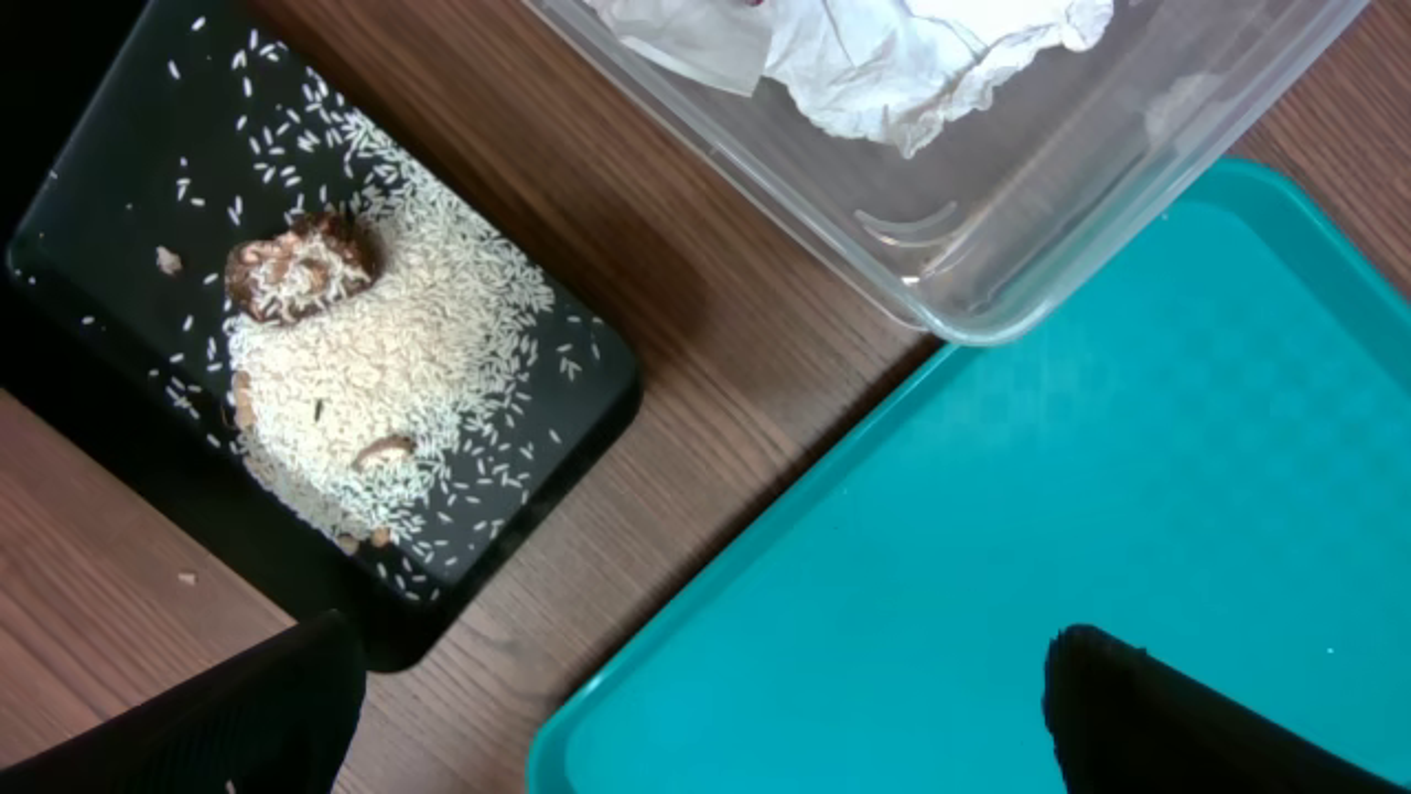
Query: longest dimension the small brown food scrap at (300, 272)
A: 578 mm B: 62 mm C: 274 mm D: 130 mm
Result: B
Query: how wide would u say the small brown food scrap at (300, 272) is
A: 32 mm B: 20 mm
Result: A
Query: Work out how far the small brown food scrap at (300, 272) is from the black tray at (159, 120).
A: 184 mm B: 101 mm C: 55 mm D: 335 mm
Result: B
